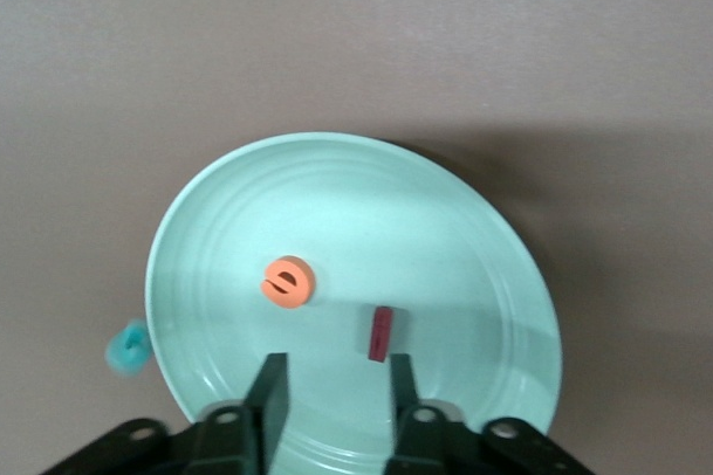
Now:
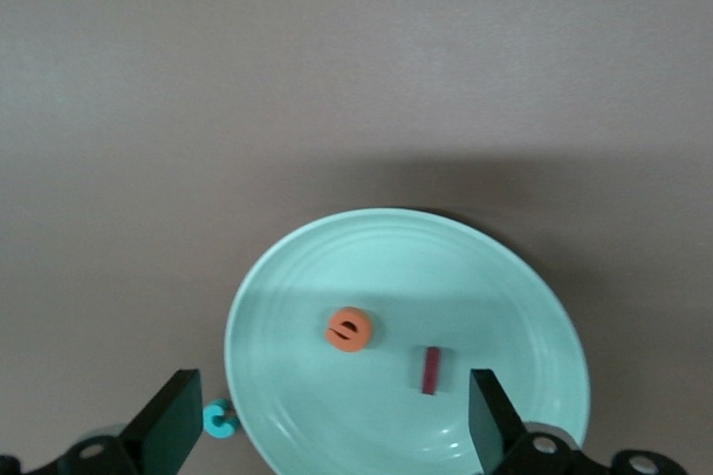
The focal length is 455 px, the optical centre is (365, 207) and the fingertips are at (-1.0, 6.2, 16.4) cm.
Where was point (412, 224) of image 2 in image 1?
[372, 158]
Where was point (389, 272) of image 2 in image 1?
[341, 220]
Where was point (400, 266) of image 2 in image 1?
[356, 214]
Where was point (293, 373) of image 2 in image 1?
[223, 327]
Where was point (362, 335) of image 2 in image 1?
[302, 289]
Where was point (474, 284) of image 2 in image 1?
[443, 246]
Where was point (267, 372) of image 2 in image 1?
[193, 323]
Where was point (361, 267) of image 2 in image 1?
[303, 209]
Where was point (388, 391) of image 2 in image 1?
[329, 353]
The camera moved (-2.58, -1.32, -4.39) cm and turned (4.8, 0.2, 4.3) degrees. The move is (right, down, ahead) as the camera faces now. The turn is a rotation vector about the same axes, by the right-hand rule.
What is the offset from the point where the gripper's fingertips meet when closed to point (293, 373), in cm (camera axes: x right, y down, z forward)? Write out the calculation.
Same point in image 1: (223, 327)
Lens distortion: small
Corrected for the turn = (223, 327) rotated by (-4.8, -0.2, -4.3) degrees = (228, 380)
Disparity in x = 228 − 293 = -65 px
Pixels from centre = 228 − 365 = -137 px
Depth = (focal length × move right − pixels from centre × move ahead) ÷ disparity = (455 × (-2.58) − (-137) × (-4.39)) ÷ (-65) = (-1173.9 − 601.43) ÷ (-65) = -1775.33 ÷ (-65) = 27.3 cm
Right of the camera = (x − centre x) × depth ÷ focal length = (293 − 365) × 27.3 ÷ 455 = -4.3 cm
Down from the camera = (y − centre y) × depth ÷ focal length = (373 − 207) × 27.3 ÷ 455 = 10.0 cm
From the fingertips = (right, down, depth) − fingertips = (-4.3, 10.0, 27.3) − (-1.0, 6.2, 16.4) = (-3.3, 3.8, 10.9) cm
Between the fingers? no
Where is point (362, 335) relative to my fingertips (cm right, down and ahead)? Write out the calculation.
Same point in image 1: (302, 289)
Lens distortion: small
Corrected for the turn = (302, 289) rotated by (-4.8, -0.2, -4.3) degrees = (307, 334)
Disparity in x = 307 − 362 = -55 px
Pixels from centre = 307 − 365 = -58 px
Depth = (focal length × move right − pixels from centre × move ahead) ÷ disparity = (455 × (-2.58) − (-58) × (-4.39)) ÷ (-55) = (-1173.9 − 254.62) ÷ (-55) = -1428.52 ÷ (-55) = 26.0 cm
Right of the camera = (x − centre x) × depth ÷ focal length = (362 − 365) × 26.0 ÷ 455 = -0.2 cm
Down from the camera = (y − centre y) × depth ÷ focal length = (335 − 207) × 26.0 ÷ 455 = 7.3 cm
From the fingertips = (right, down, depth) − fingertips = (-0.2, 7.3, 26.0) − (-1.0, 6.2, 16.4) = (0.8, 1.1, 9.6) cm
Between the fingers? no
